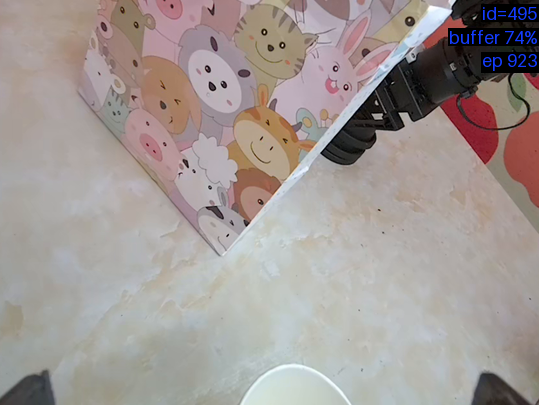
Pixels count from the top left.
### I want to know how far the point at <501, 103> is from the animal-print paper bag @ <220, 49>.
Roughly 67.0 cm.

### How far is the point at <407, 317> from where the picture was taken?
About 48.8 cm.

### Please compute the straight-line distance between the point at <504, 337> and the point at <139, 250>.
Approximately 44.3 cm.

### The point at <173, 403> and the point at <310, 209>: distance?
My estimate is 23.9 cm.

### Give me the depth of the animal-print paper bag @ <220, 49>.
Looks like 29.7 cm.

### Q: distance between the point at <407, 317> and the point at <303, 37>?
About 33.2 cm, straight-line.

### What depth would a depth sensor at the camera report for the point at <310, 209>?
Depth: 49.6 cm.

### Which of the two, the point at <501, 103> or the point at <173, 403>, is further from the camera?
The point at <501, 103> is deeper.

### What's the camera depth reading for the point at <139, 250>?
37.2 cm or so.

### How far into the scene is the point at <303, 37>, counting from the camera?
Its depth is about 26.4 cm.

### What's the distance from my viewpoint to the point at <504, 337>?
54.8 cm from the camera.

